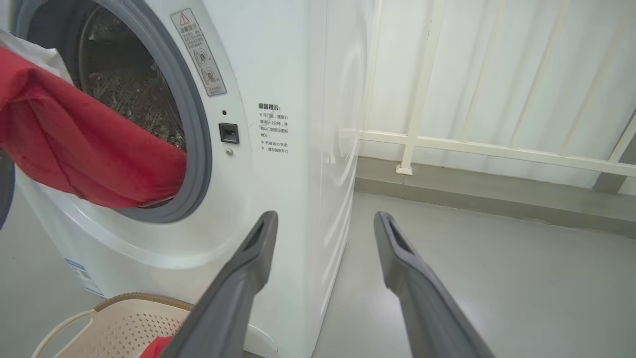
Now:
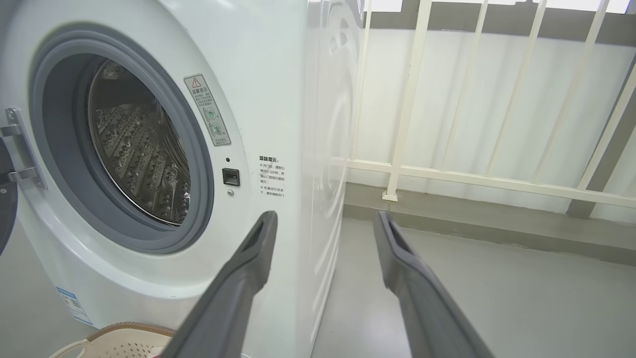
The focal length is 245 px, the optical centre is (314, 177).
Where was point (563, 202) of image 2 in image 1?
[591, 175]
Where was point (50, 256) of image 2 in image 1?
[55, 227]
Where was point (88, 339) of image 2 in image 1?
[96, 309]
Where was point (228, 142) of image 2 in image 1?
[224, 91]
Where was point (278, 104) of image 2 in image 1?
[279, 34]
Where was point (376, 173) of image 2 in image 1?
[390, 145]
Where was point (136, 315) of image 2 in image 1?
[143, 286]
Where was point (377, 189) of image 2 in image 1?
[391, 163]
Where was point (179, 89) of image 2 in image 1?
[166, 28]
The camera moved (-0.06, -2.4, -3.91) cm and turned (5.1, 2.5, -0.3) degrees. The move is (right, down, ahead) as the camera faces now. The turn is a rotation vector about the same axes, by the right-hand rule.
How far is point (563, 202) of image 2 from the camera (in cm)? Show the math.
Match in image 1: (591, 175)
Lens distortion: too large to triangulate
Depth by eye ≈ 106.8 cm
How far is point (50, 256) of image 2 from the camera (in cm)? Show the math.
Match in image 1: (55, 227)
Lens distortion: too large to triangulate
Depth by eye ≈ 46.8 cm
